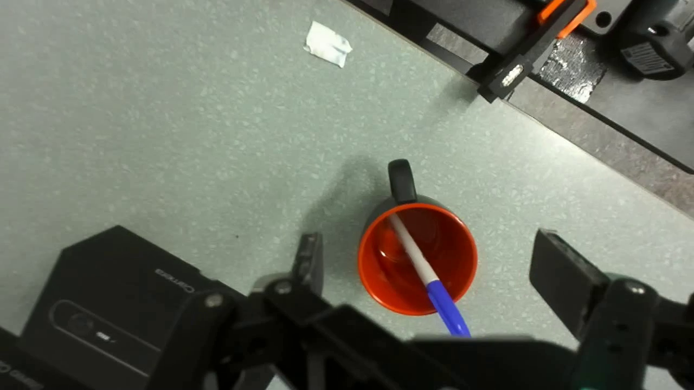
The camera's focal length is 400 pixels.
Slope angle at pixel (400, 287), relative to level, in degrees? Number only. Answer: 85
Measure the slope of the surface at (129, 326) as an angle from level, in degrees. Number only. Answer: 9
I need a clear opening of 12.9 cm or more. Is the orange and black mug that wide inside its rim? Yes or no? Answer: no
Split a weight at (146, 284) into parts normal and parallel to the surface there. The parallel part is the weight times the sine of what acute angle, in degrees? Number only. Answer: 88
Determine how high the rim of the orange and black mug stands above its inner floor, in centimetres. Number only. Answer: 8.2
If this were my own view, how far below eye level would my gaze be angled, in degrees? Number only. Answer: 78
